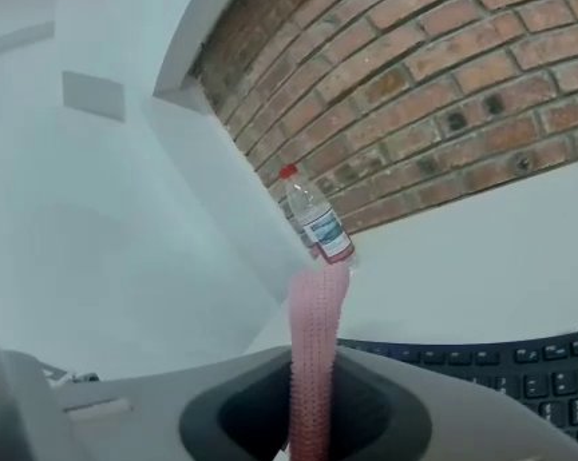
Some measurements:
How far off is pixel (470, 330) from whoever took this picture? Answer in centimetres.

Roughly 12.9 centimetres.

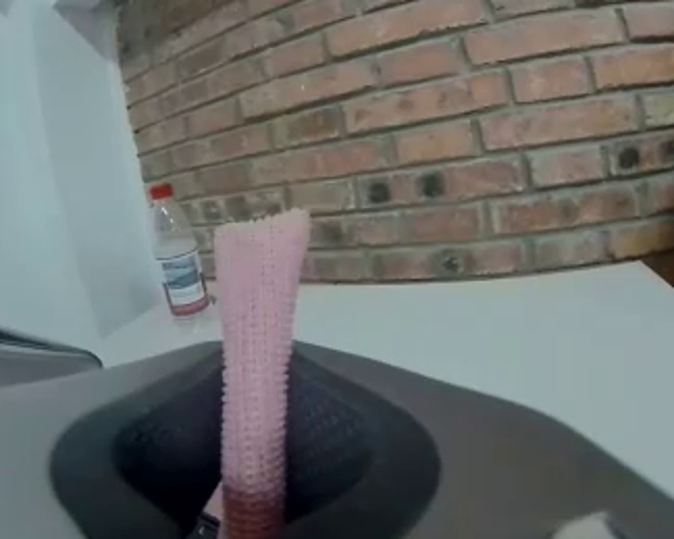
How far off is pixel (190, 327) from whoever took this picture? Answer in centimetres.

Roughly 43.9 centimetres.

